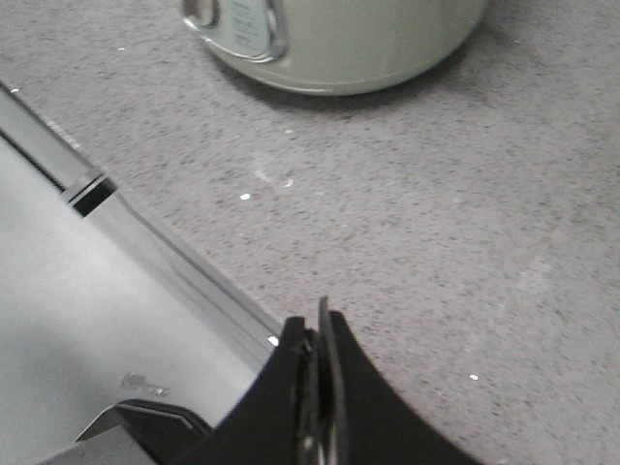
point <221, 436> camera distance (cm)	7
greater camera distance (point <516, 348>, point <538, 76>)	point <538, 76>
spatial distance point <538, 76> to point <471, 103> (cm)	6
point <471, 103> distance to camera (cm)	37
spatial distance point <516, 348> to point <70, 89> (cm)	37
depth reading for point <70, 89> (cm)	38
